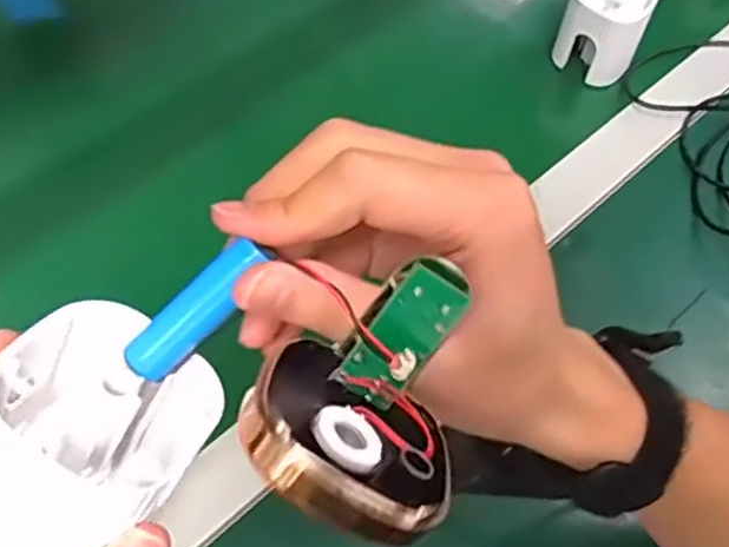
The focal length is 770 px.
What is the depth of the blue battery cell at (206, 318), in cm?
21.5
